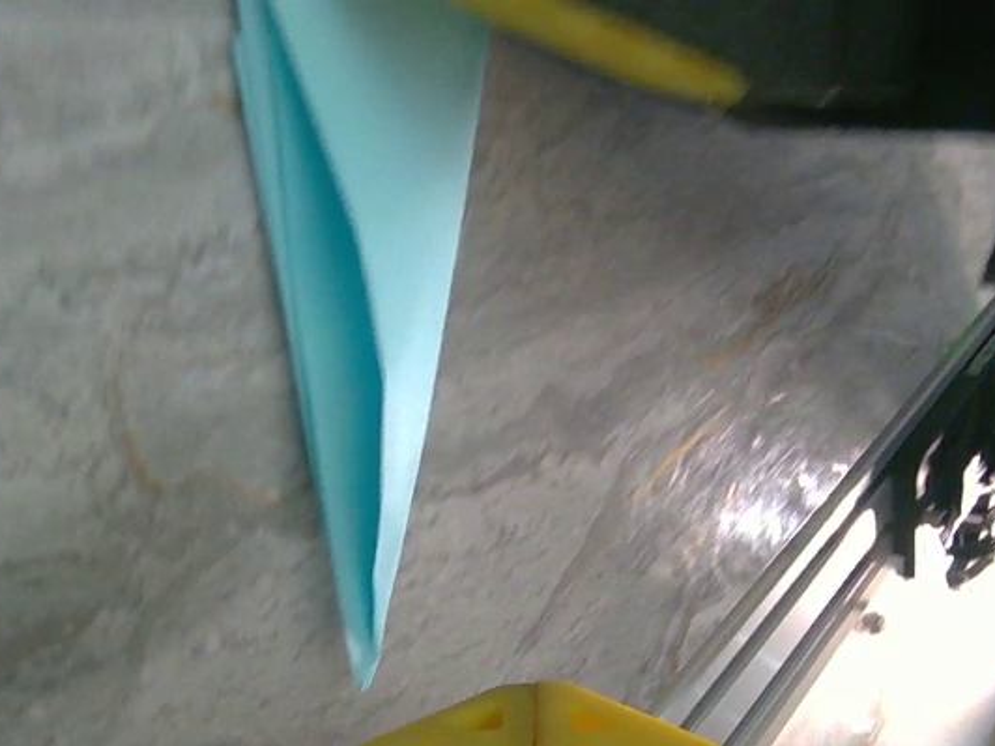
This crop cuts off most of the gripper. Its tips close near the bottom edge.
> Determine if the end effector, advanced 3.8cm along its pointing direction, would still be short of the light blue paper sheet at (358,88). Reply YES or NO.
YES
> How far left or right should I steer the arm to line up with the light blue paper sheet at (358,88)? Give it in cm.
Approximately 2.5cm left.
